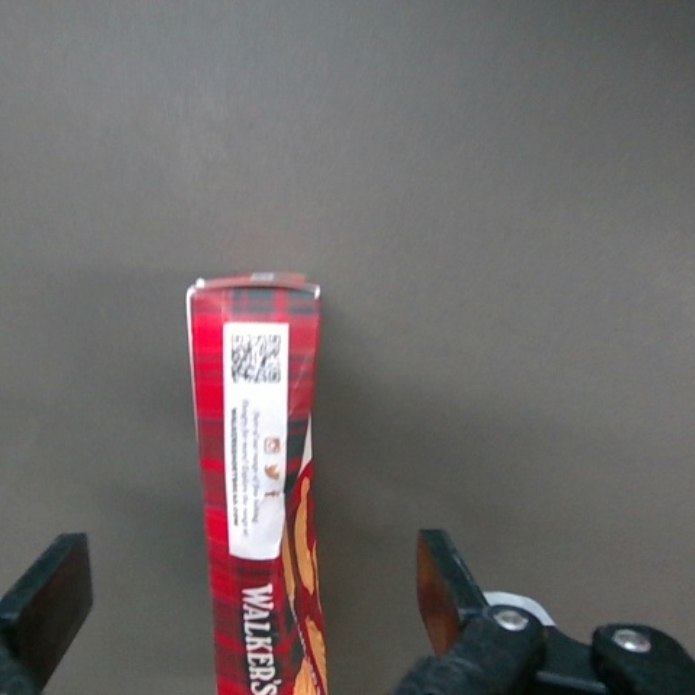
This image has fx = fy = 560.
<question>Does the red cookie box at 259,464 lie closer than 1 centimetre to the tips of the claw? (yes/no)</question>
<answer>no</answer>
